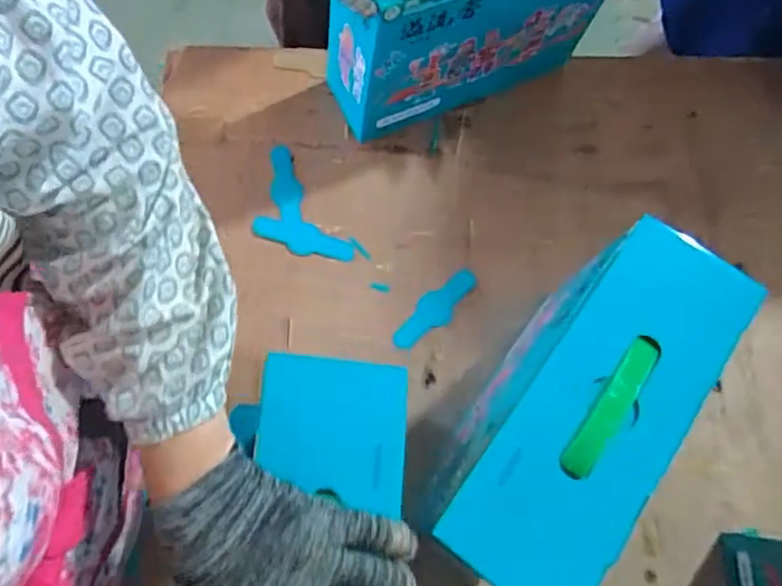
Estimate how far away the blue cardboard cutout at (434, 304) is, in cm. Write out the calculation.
Endpoints: (392, 339), (476, 281)
Actual size: about 10.3 cm
Size in pixels = sqrt((476 - 392)^2 + (339 - 281)^2) = 102 px
Focal length: about 660 px
Depth = focal length * actual size / size in pixels = 660 * 10.3 / 102 = 66.6 cm
